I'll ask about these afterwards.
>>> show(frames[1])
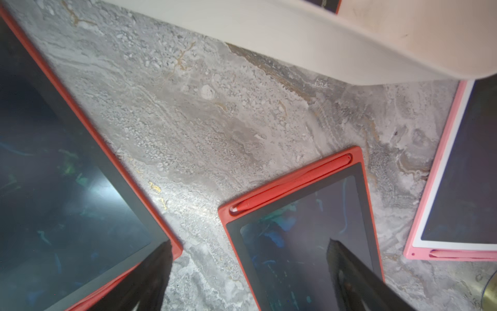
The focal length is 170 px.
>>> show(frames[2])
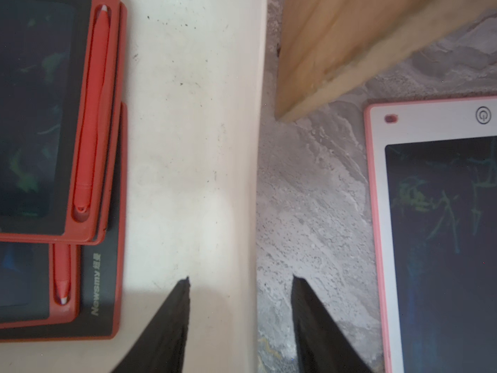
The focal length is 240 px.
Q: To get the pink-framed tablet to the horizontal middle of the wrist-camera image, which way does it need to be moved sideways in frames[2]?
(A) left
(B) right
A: A
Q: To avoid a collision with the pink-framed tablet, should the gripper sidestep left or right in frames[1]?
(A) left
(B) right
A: A
